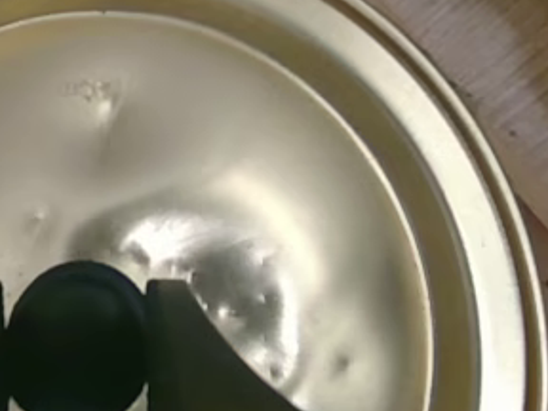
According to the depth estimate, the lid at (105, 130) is 14.7 centimetres from the camera.
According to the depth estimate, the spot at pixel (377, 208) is 15.5 centimetres from the camera.
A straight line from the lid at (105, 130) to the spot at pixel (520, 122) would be 13.3 centimetres long.
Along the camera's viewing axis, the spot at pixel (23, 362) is 12.0 centimetres out.
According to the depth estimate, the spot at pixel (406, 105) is 15.5 centimetres from the camera.
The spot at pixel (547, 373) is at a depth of 15.3 centimetres.
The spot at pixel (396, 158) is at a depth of 15.5 centimetres.
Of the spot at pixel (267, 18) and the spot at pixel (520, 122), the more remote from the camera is the spot at pixel (520, 122).
